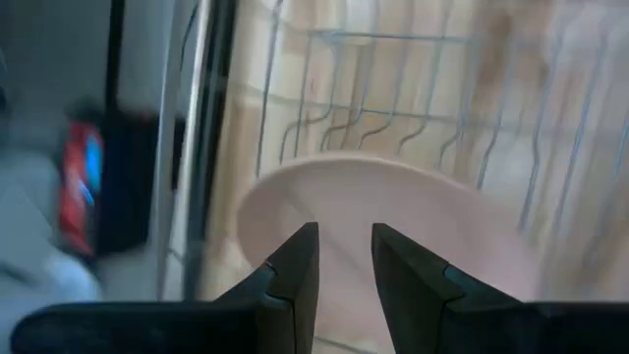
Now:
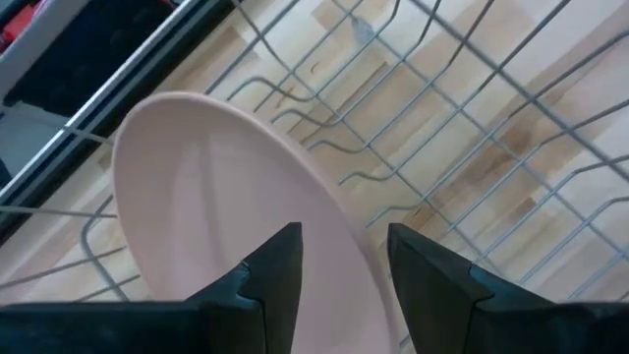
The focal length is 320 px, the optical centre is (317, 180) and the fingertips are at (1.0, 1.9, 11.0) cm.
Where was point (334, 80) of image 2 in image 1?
[336, 84]
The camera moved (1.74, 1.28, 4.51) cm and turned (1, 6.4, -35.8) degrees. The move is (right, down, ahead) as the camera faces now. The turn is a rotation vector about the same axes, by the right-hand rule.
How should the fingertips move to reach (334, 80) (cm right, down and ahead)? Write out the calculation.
Same point in image 1: (336, 84)
Lens distortion: small
Corrected for the turn = (336, 84) rotated by (-1, -6.4, 35.8) degrees = (353, 109)
Shift in y = 109 − 80 = 29 px
Pixels from centre = 109 − 180 = -71 px
Depth = (focal length × move down − pixels from centre × move ahead) / shift = (320 × 1.28 − (-71) × 4.51) / 29 = (409.6 − (-320.21)) / 29 = 729.81 / 29 = 25.2 cm
Right of the camera = (x − centre x) × depth / focal length = (334 − 317) × 25.2 / 320 = 1.3 cm
Down from the camera = (y − centre y) × depth / focal length = (80 − 180) × 25.2 / 320 = -7.9 cm
Offset = (right, down, depth) − fingertips = (1.3, -7.9, 25.2) − (1.0, 1.9, 11.0) = (0.3, -9.8, 14.2) cm
Between the fingers? no
